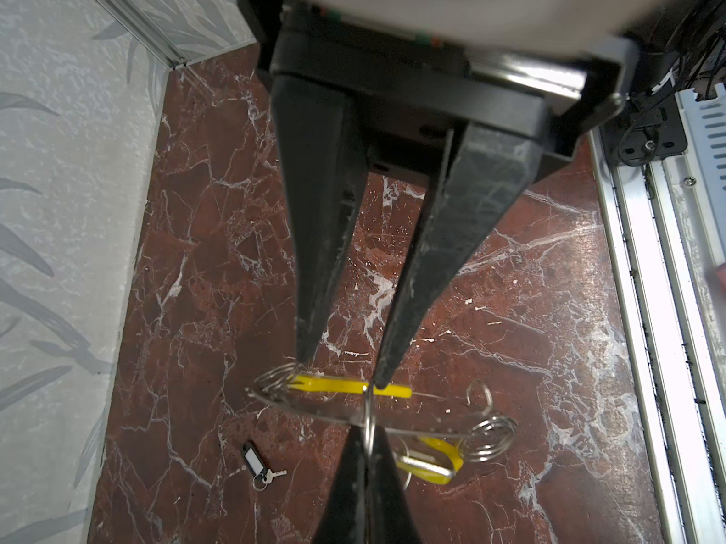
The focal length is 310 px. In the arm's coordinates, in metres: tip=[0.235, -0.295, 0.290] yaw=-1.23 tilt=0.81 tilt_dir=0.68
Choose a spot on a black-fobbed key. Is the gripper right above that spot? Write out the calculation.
Black-fobbed key: pixel (259, 465)
Spot straight below the gripper: (447, 386)
Error right in the picture ≈ -0.240 m
Error up in the picture ≈ -0.093 m
Picture right, in the arm's axes = (cos(yaw), sin(yaw)) = (cos(-1.23), sin(-1.23)) = (0.334, -0.942)
Picture up, in the arm's axes = (-sin(yaw), cos(yaw)) = (0.942, 0.334)
Move = error right × picture right + error up × picture up = -0.240 × (0.334, -0.942) + (-0.093) × (0.942, 0.334) = (-0.168, 0.195) m
Goal = tip + move = (0.235, -0.295) + (-0.168, 0.195) = (0.067, -0.100) m
Distance to move = √((-0.168)² + 0.195²) = 0.257 m
Lined up (within 0.02 m)? 0.257 ≥ 0.02, so no
